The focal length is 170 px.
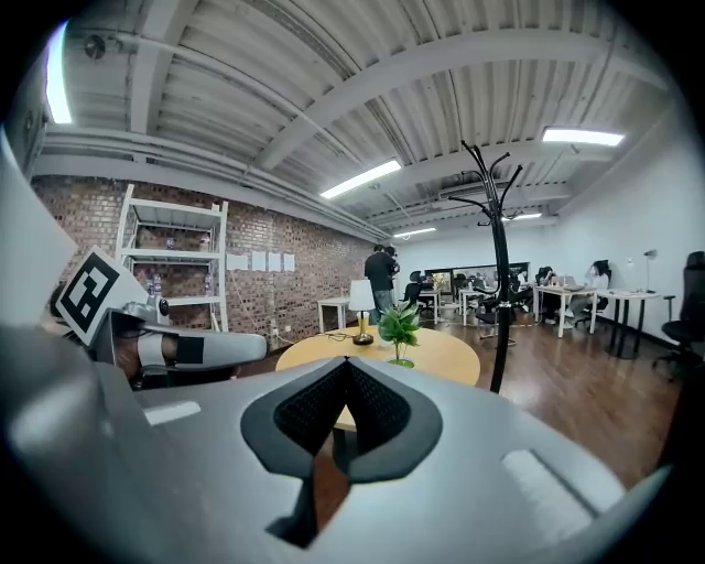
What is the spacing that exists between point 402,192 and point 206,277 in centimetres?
363.7

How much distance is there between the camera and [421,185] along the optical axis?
298.0 centimetres

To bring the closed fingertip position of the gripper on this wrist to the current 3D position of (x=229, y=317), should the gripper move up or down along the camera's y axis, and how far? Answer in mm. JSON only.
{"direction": "down", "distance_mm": 497}

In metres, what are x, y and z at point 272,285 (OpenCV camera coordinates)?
(-1.241, 0.144, 2.514)

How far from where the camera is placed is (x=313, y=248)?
3.250 meters

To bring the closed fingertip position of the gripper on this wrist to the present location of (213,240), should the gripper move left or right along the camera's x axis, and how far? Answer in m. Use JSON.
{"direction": "left", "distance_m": 1.745}

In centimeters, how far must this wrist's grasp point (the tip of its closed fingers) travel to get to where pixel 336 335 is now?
108.6

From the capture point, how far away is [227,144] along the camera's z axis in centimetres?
155.9

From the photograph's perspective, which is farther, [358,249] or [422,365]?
[358,249]

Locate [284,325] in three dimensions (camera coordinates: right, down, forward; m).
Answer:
(-1.106, 0.818, 2.638)

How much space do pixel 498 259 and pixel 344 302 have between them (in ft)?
8.644

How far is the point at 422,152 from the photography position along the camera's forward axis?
2.052m

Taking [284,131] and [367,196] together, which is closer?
[284,131]

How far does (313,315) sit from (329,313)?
40.7 centimetres

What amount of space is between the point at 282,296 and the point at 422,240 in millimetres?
4405

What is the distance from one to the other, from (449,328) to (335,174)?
3.707m

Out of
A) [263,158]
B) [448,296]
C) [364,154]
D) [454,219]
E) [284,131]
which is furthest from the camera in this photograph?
[448,296]

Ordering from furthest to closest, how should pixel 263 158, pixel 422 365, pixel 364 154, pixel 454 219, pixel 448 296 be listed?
1. pixel 448 296
2. pixel 454 219
3. pixel 364 154
4. pixel 263 158
5. pixel 422 365

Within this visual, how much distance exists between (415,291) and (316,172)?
2590mm

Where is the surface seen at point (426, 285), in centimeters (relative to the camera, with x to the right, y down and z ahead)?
(199.0, 23.7, 414.5)

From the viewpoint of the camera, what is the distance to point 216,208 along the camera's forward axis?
1.341 meters

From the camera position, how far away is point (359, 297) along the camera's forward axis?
940mm

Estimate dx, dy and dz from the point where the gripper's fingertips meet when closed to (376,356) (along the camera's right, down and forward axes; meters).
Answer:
(0.129, 0.331, 0.649)

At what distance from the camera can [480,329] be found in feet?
9.121

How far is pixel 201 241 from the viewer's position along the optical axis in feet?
4.975

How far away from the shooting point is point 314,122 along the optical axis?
120.7cm

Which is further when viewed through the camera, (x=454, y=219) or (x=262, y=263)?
(x=454, y=219)
